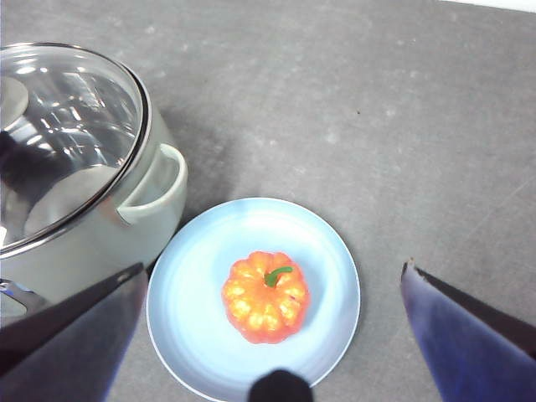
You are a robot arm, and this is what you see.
### What move in the plane at right angles to the fingers makes the tool tip face the lid head-on?
Slide 22.3 cm left and 0.6 cm up.

### What do the fingertips have to move, sideways, up/down and forward/back, to reach the blue plate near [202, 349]?
The move is 6.7 cm left, 18.4 cm down and 16.2 cm forward.

### Camera-to-lid range?
41.8 cm or so.

